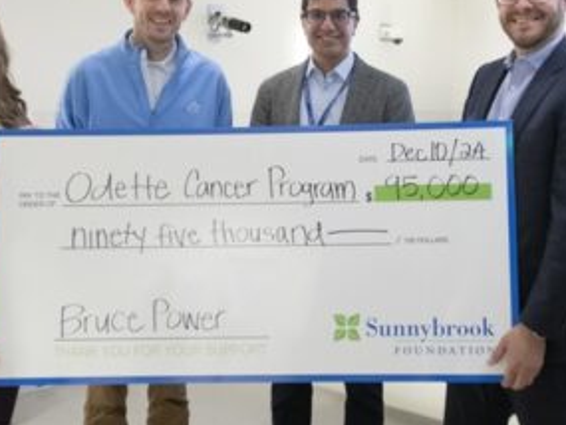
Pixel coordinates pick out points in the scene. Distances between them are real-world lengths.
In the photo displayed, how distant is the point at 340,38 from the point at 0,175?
3.02ft

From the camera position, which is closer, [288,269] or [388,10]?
[288,269]

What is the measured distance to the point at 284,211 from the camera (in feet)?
6.31

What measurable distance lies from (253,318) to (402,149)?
1.65ft

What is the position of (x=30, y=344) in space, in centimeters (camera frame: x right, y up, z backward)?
(-54, -29, -199)

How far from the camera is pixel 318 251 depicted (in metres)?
1.91

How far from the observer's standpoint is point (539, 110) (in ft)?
5.81

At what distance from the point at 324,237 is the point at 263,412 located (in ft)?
7.01

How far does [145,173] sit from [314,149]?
0.39 m

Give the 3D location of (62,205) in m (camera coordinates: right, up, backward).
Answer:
(-0.48, 0.02, -2.01)

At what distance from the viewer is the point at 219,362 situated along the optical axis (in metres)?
1.96

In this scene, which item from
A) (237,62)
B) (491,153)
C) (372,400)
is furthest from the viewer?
(237,62)

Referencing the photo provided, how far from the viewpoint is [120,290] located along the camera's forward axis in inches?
78.5

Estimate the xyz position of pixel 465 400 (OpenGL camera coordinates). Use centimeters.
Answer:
(44, -45, -202)

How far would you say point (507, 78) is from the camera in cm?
196

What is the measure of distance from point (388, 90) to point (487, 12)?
13.9ft

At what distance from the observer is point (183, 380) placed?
6.54 ft

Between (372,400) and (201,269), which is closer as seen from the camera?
(201,269)

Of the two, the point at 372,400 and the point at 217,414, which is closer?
the point at 372,400

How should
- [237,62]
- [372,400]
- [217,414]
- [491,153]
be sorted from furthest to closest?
[237,62] > [217,414] > [372,400] > [491,153]

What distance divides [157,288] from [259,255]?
0.24 metres

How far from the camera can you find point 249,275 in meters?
1.95

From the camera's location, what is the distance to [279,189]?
1929 millimetres
